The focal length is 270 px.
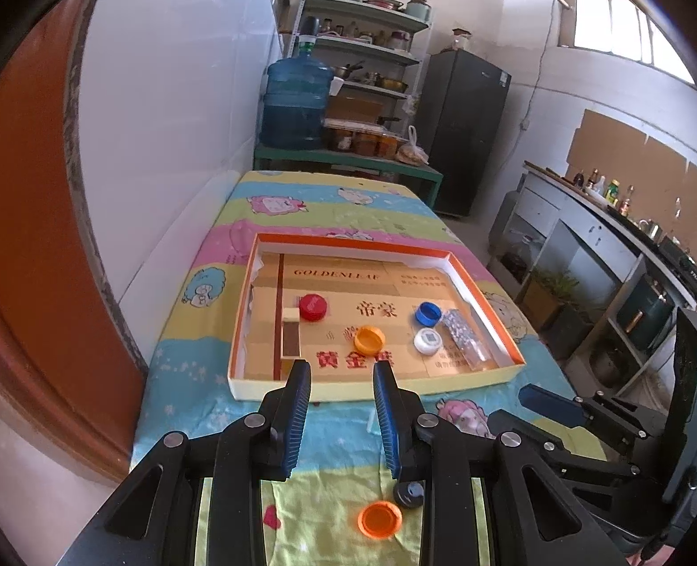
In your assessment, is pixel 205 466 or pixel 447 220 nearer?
pixel 205 466

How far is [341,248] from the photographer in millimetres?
392

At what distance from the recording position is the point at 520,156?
5.845ft

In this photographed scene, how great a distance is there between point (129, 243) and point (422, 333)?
0.297m

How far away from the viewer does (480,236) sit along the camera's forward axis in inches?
83.83

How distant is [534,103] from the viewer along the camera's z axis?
1.504 metres

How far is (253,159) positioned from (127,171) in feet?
2.897

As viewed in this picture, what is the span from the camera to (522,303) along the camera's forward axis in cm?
131.8

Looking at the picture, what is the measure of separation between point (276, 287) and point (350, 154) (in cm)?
93.8

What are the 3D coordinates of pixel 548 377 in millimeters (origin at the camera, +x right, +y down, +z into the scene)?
(274, 124, 285)

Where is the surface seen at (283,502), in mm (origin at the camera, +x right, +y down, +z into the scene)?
(-45, 152, 142)

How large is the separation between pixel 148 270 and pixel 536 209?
5.375ft

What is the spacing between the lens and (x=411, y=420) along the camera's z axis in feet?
0.259

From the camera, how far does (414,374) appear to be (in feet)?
0.850

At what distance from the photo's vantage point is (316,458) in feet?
0.577

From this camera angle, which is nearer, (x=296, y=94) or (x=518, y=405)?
(x=518, y=405)

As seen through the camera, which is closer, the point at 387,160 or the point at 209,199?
the point at 209,199

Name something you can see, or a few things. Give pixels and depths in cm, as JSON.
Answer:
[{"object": "orange cap", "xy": [379, 519], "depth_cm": 14.2}, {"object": "tray", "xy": [495, 377], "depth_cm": 24.9}, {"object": "quilt", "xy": [208, 409], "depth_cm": 18.7}, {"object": "dark cap", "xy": [409, 494], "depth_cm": 15.4}]
